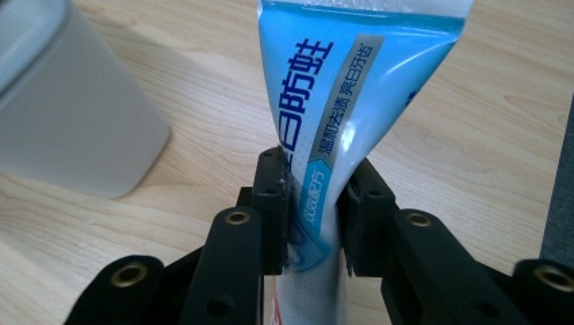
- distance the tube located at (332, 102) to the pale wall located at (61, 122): 4.6 inches
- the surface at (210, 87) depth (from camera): 8.8 inches
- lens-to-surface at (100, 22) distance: 9.6 inches
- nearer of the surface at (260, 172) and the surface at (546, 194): the surface at (260, 172)
